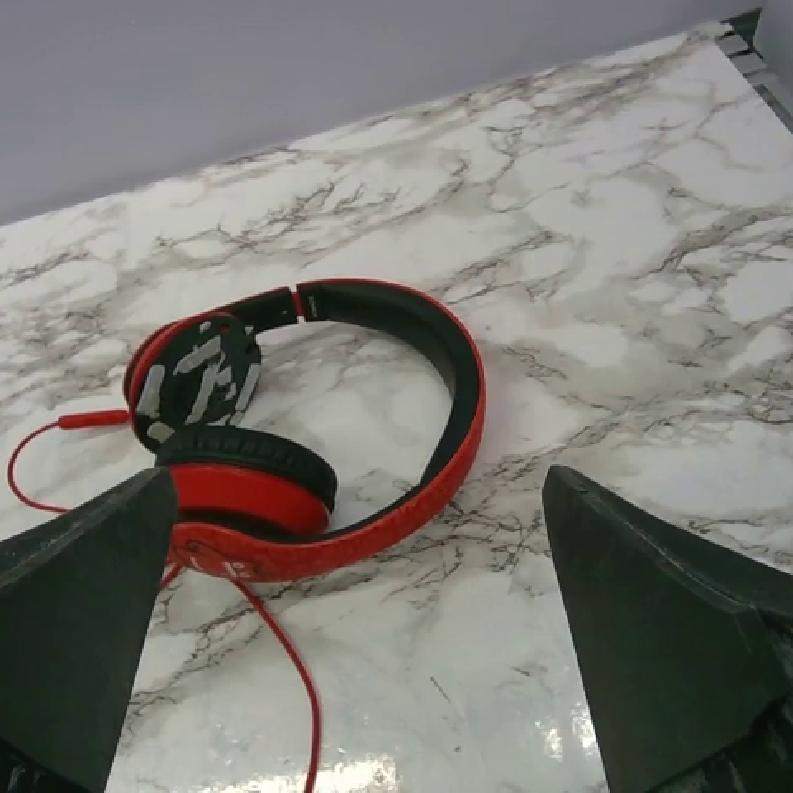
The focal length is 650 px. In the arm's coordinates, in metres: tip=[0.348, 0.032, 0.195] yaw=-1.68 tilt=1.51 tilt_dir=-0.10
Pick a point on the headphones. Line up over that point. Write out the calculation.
Headphones: at (255, 491)
Spot straight below the gripper: (466, 675)
Offset right in the image ≈ -0.074 m
Offset up in the image ≈ 0.061 m
Image right, in the arm's axes = (cos(yaw), sin(yaw)) = (cos(-1.68), sin(-1.68)) = (-0.109, -0.994)
Image up, in the arm's axes = (-sin(yaw), cos(yaw)) = (0.994, -0.109)
Move = offset right · image right + offset up · image up = -0.074 · (-0.109, -0.994) + 0.061 · (0.994, -0.109) = (0.069, 0.067) m
Target = tip + move = (0.348, 0.032) + (0.069, 0.067) = (0.417, 0.099) m
Distance to move = √(0.069² + 0.067²) = 0.096 m
Lined up to begin with (within 0.02 m)? 0.096 ≥ 0.02, so no
